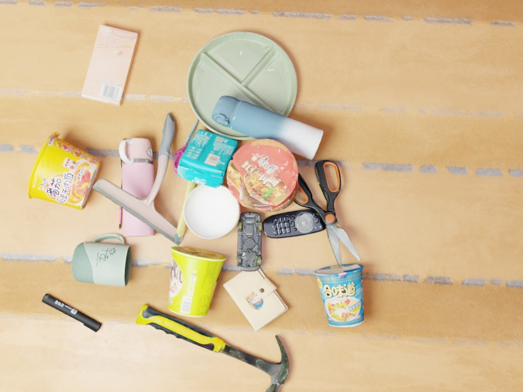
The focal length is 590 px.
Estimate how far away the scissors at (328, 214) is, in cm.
118.3
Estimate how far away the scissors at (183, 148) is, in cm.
120.5
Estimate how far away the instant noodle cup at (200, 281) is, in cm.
116.2
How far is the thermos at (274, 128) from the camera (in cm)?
117.0
